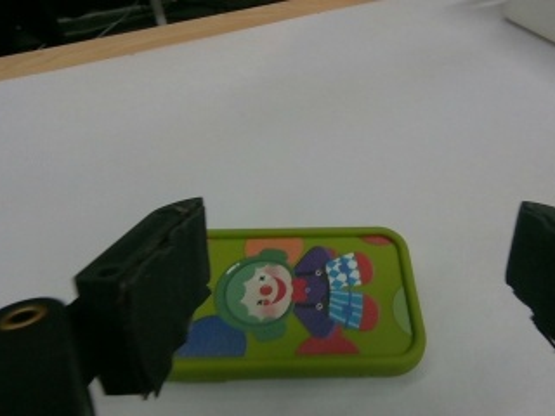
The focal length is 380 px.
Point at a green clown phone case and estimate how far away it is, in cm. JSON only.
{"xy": [309, 314], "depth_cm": 17.3}
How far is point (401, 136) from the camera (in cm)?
27.7
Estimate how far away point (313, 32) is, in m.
0.39
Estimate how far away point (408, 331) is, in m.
0.17
